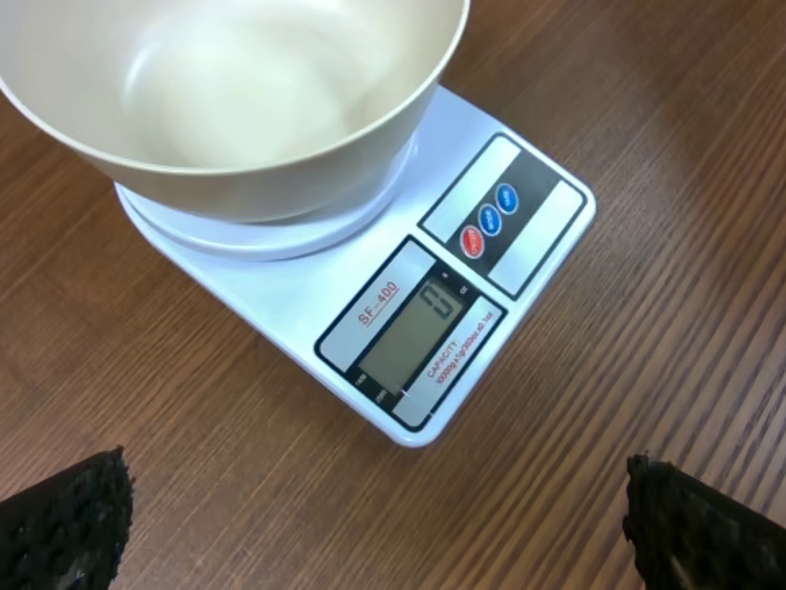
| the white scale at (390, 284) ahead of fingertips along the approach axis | 13.9 cm. |
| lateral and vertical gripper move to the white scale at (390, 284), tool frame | Right by 0.1 cm; down by 2.4 cm. |
